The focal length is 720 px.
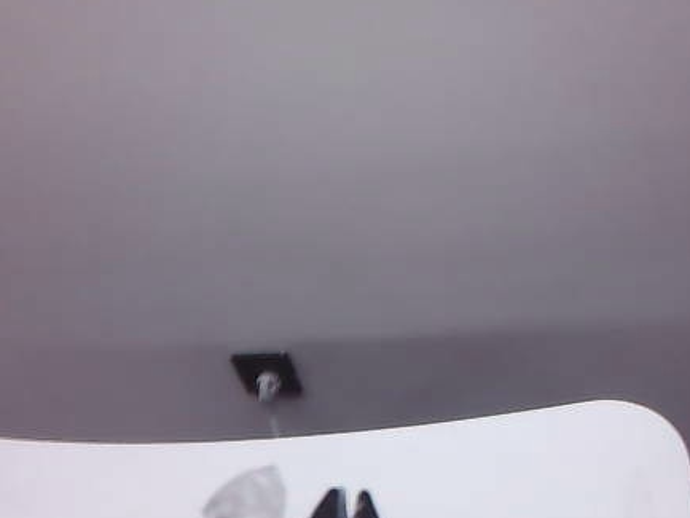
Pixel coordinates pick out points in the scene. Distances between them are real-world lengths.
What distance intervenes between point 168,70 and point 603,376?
25.24 inches

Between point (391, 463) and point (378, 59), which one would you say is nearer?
point (391, 463)

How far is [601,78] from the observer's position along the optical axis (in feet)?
2.14

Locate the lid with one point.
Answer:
(249, 515)

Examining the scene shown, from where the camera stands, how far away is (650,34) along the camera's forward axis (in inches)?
24.25

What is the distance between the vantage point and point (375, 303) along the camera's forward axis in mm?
918

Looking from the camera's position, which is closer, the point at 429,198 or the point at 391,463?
the point at 391,463

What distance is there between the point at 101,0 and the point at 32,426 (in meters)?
0.81

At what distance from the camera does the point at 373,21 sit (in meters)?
0.68

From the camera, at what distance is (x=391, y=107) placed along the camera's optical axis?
0.73 meters

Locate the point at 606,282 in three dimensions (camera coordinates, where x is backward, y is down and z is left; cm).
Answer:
(-81.1, 2.8, -29.9)

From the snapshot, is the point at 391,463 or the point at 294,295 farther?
the point at 294,295

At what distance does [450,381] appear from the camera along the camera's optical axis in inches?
39.00

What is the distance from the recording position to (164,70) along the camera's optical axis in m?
0.76

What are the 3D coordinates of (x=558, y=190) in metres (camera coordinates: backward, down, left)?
(-0.744, -0.072, -0.224)

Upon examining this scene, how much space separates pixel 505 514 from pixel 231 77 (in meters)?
0.50

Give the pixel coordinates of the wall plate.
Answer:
(265, 375)

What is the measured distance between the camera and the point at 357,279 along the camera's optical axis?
2.941ft

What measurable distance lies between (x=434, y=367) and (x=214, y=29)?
51.5 cm
